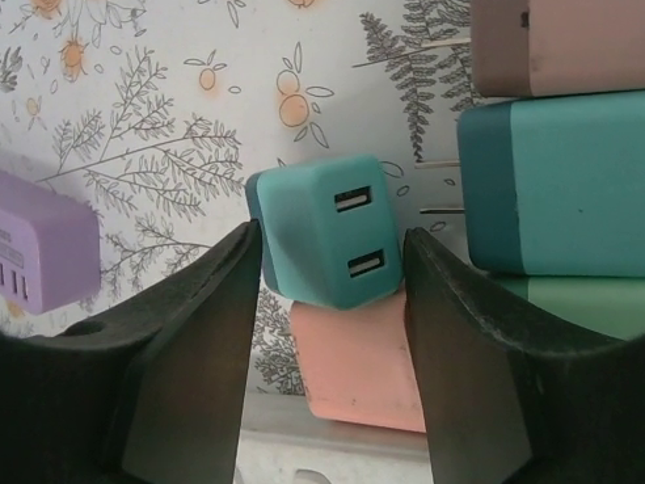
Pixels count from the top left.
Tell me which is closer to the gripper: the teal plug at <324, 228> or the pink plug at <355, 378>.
teal plug
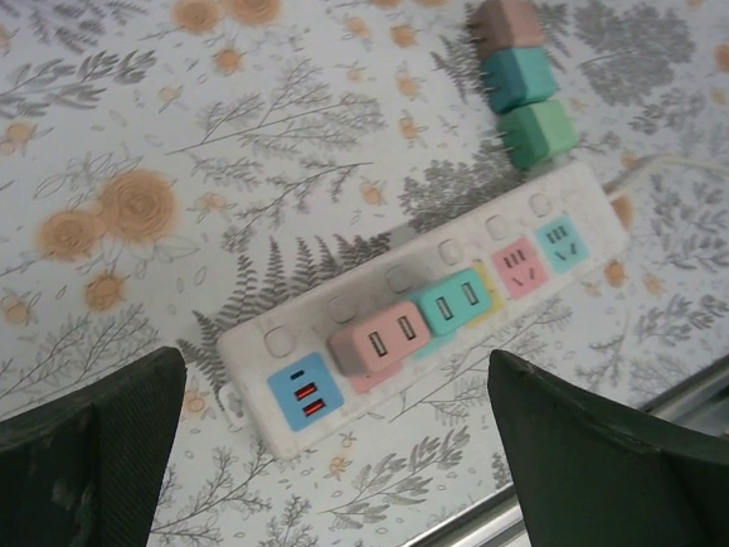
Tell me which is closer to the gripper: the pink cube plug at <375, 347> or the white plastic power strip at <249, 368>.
pink cube plug
